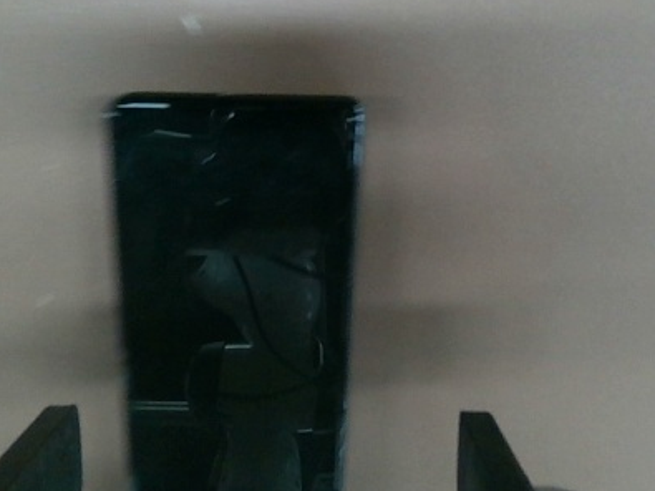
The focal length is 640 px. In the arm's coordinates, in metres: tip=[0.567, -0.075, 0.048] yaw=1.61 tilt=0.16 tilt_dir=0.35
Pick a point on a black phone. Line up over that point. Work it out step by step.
Black phone: at (234, 184)
Where the gripper would land: (275, 380)
Error right in the image ≈ -0.009 m
Error up in the image ≈ 0.058 m
Image right, in the arm's axes = (cos(yaw), sin(yaw)) = (cos(1.61), sin(1.61)) = (-0.039, 0.999)
Image up, in the arm's axes = (-sin(yaw), cos(yaw)) = (-0.999, -0.039)
Move = error right × image right + error up × image up = -0.009 × (-0.039, 0.999) + 0.058 × (-0.999, -0.039) = (-0.058, -0.011) m
New position = tip + move = (0.567, -0.075) + (-0.058, -0.011) = (0.509, -0.086) m
Length of the move = √((-0.058)² + (-0.011)²) = 0.059 m
Lined up to begin with (within 0.02 m)? 0.059 ≥ 0.02, so no
